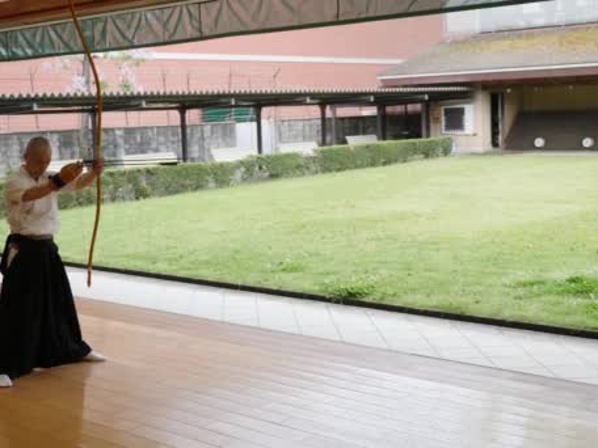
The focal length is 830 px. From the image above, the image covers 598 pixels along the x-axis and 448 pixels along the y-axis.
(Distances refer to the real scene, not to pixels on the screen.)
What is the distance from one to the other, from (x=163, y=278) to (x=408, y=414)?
430cm

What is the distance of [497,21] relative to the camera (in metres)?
25.6

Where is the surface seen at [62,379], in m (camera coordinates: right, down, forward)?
(-1.17, 0.77, 4.08)

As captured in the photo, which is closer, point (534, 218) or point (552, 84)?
point (534, 218)

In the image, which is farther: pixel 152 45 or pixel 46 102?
pixel 46 102

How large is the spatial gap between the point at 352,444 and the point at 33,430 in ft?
4.25

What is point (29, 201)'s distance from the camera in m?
3.85

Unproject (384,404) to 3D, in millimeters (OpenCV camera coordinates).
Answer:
(370, 778, 3581)

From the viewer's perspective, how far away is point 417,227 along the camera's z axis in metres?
10.0

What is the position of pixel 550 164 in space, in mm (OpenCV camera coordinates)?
(5429, -1290, 17981)

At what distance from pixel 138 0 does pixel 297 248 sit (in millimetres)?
4569

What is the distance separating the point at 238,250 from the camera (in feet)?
28.8

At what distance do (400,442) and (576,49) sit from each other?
65.8 ft

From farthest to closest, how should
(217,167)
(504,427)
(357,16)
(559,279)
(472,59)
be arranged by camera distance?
(472,59) > (217,167) > (559,279) > (357,16) > (504,427)

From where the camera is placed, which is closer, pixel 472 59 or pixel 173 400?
pixel 173 400

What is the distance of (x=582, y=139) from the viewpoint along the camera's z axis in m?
22.6

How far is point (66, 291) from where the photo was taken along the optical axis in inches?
165

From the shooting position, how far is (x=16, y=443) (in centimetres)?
319

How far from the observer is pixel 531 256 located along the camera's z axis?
791 cm

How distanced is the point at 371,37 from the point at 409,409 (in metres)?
27.9

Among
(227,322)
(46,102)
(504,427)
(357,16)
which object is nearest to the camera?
(504,427)

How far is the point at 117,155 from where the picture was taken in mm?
18547

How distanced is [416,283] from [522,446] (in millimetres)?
3724
